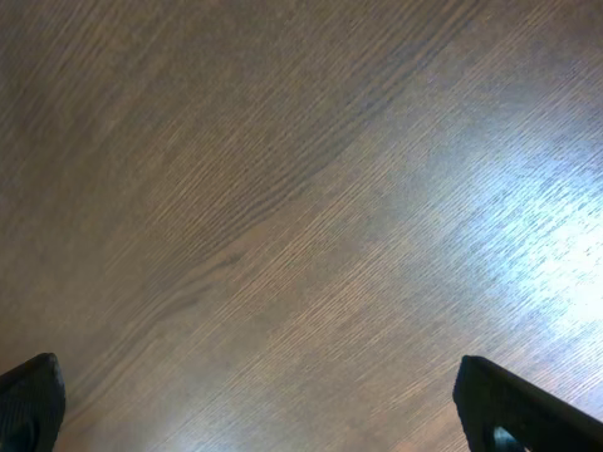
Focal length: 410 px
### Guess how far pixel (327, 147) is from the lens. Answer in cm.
Approximately 29.4 centimetres.

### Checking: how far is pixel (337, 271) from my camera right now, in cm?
It's roughly 32.1 centimetres from the lens.

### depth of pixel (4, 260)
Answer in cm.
I'd say 31.1 centimetres.

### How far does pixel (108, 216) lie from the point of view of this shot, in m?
Around 0.304 metres.

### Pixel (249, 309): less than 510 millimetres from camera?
yes

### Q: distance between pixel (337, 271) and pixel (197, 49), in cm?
19.1 centimetres

